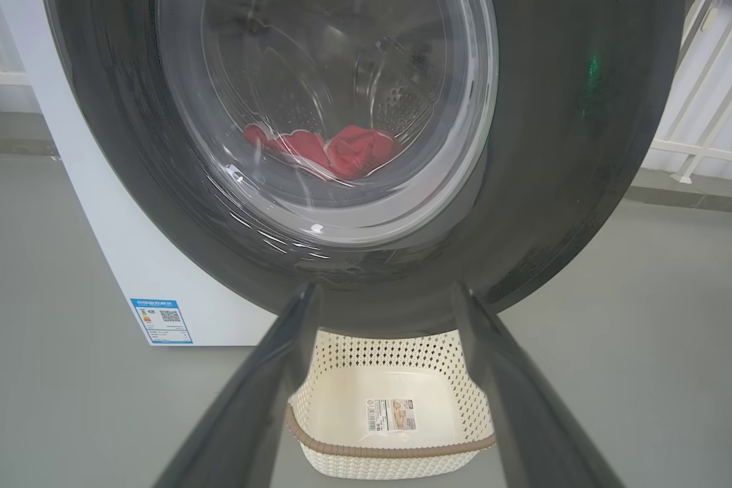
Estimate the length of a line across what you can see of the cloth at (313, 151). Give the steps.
True span ≈ 18.6 cm
Edges: (265, 150), (396, 154)
Span in pixels = √((396 - 265)² + (154 - 150)²) = 131 px
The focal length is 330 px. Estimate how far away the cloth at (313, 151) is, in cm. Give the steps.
Distance from the camera = focal length × true span / span in pixels = 330 × 18.6 / 131 = 46.9 cm
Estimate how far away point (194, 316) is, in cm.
53.7
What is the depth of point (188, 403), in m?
0.528
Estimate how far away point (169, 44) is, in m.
0.323
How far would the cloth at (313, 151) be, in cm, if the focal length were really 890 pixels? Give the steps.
Distance from the camera = focal length × true span / span in pixels = 890 × 18.6 / 131 = 126.4 cm
